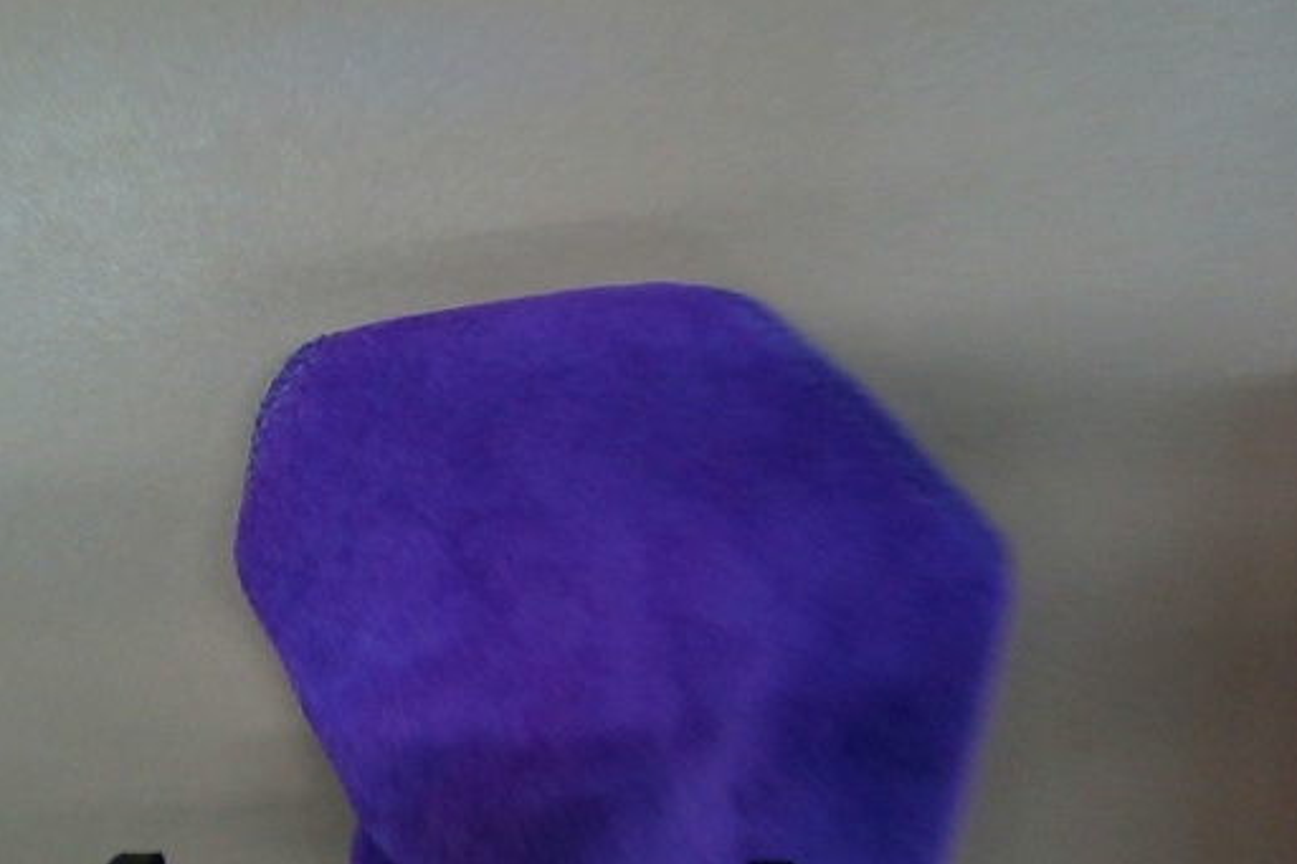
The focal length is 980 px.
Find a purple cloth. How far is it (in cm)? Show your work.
Position in the image: (629, 609)
Edges: (325, 750), (986, 664)
Size in pixels = sqrt((986 - 325)^2 + (750 - 664)^2) = 667 px
True size: about 13.7 cm
Depth = focal length * true size / size in pixels = 980 * 13.7 / 667 = 20.1 cm
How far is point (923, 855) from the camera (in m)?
0.209
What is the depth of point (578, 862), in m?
0.195
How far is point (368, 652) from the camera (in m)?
0.191
